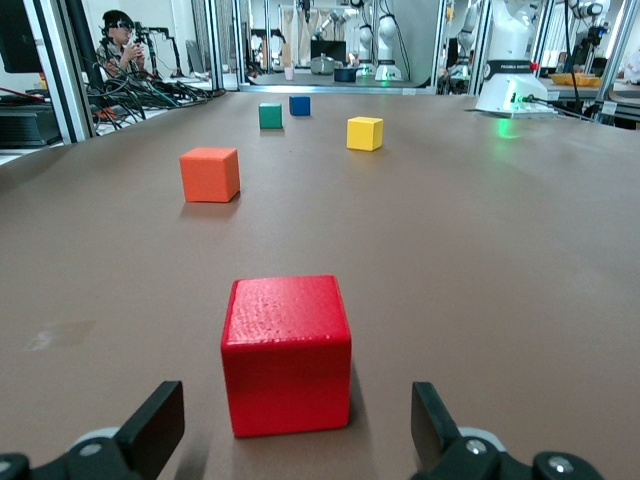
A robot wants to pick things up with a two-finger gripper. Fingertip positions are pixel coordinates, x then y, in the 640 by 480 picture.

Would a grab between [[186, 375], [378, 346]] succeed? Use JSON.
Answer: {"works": true}

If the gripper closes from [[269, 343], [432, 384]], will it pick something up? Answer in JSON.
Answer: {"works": false, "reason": "finger_hits_object"}

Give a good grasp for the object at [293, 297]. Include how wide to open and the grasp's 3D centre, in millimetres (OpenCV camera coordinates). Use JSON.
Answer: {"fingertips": [[206, 365], [365, 355]], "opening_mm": 73, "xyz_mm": [-16, 53, 177]}

